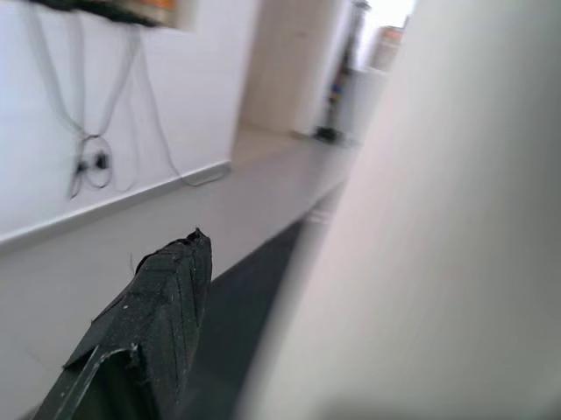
Can you estimate how far pixel (489, 87) is from pixel (204, 276)? Use meters.
=> 0.082
What distance is there between pixel (489, 149) and pixel (538, 199)? Use meters.
=> 0.034
Would you say pixel (159, 252) or pixel (489, 149) is farther from the camera?
=> pixel (159, 252)
Which is the closer of the two, pixel (244, 294) or pixel (538, 199)?
=> pixel (538, 199)
Need to know if pixel (489, 87) is further from the camera than pixel (204, 276). Yes or no?
=> No
Estimate depth: pixel (542, 108). Use meters.
=> 0.063
